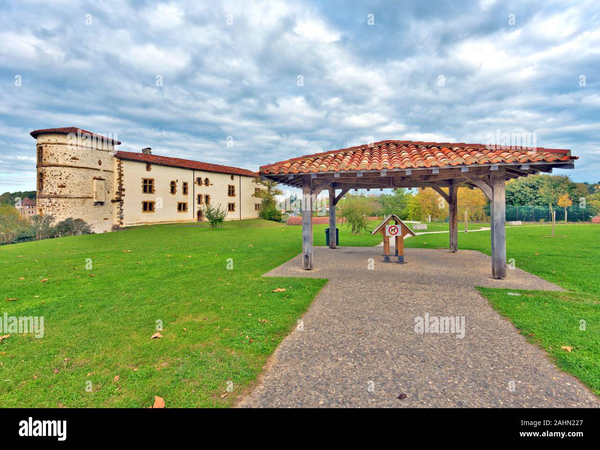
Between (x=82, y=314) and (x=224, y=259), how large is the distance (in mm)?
6242

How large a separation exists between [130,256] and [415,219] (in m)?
33.1

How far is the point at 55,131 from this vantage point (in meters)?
26.4

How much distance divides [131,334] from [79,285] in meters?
4.43

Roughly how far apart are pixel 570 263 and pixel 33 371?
1492 cm

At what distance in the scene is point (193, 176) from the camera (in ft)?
121

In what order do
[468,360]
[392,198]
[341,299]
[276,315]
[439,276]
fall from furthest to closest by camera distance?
1. [392,198]
2. [439,276]
3. [341,299]
4. [276,315]
5. [468,360]

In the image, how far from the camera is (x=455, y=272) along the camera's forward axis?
915cm

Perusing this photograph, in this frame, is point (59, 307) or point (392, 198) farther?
point (392, 198)

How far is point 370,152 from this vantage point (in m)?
10.9

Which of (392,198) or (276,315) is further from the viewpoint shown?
(392,198)

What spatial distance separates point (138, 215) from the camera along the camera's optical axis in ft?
104

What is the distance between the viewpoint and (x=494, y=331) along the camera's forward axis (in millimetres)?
4639

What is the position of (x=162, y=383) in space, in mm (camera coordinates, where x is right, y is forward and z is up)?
(-1598, 3183, -1848)

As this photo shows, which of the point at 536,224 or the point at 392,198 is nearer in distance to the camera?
the point at 536,224

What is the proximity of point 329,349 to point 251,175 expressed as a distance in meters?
42.8

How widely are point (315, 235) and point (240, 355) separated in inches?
755

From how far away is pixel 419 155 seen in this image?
29.9 ft

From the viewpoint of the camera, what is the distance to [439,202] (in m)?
35.7

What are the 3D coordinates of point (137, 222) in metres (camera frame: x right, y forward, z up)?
(-18.69, 31.43, 0.28)

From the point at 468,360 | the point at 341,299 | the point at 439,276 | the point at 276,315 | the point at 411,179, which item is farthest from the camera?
the point at 411,179

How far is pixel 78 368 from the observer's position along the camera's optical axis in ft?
11.7

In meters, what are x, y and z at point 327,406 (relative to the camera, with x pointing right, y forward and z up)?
(0.29, 2.83, -1.88)
